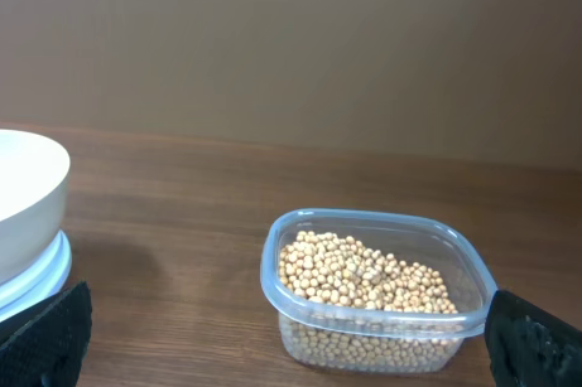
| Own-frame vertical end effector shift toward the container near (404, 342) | down |
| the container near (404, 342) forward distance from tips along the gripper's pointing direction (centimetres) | 11.6 |
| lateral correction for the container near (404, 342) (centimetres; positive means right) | +7.2 |
